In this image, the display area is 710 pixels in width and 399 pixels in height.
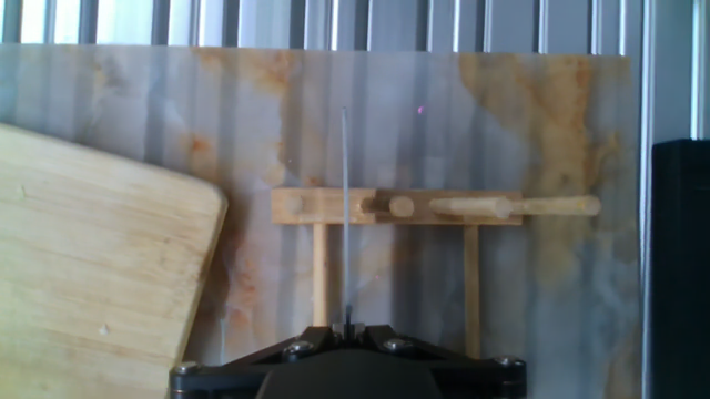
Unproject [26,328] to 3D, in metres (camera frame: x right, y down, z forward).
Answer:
(-0.174, 0.070, 0.264)

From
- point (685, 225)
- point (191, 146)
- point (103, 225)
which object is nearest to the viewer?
point (103, 225)

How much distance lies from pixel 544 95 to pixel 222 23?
21.1cm

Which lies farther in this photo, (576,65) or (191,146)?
(576,65)

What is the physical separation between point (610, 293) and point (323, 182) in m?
0.207

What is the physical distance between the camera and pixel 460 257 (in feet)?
1.056

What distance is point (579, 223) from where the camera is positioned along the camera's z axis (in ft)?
1.104

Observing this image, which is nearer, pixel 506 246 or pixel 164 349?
pixel 164 349

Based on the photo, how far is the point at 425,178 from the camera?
319 millimetres

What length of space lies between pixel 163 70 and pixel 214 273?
12.3 cm

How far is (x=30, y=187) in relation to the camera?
26.5 cm

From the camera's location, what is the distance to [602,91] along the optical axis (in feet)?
1.120

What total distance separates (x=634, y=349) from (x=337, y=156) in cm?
23.9

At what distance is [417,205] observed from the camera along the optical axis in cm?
30.1

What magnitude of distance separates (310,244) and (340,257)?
0.066ft

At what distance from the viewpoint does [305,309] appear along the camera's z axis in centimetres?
30.5

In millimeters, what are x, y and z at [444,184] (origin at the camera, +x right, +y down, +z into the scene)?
(55, -7, 322)

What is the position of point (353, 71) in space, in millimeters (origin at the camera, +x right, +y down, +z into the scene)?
(-3, -77, 313)

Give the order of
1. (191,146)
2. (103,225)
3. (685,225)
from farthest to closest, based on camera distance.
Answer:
(685,225) > (191,146) > (103,225)

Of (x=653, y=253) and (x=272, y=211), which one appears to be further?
(x=653, y=253)

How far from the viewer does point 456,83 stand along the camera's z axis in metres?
0.324

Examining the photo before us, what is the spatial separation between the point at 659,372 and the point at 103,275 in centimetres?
35.3

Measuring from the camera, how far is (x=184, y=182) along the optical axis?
27.8 centimetres
